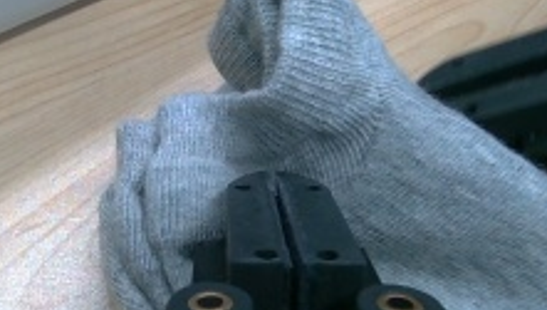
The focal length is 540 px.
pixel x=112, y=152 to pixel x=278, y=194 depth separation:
5.0 cm
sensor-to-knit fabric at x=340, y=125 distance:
7.9 cm
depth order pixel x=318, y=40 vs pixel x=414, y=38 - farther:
Pixel x=414, y=38
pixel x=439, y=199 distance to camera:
8.2 cm
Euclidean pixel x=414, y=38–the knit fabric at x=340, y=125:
11.5 cm
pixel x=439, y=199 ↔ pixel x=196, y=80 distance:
8.7 cm
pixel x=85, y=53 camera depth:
14.8 cm
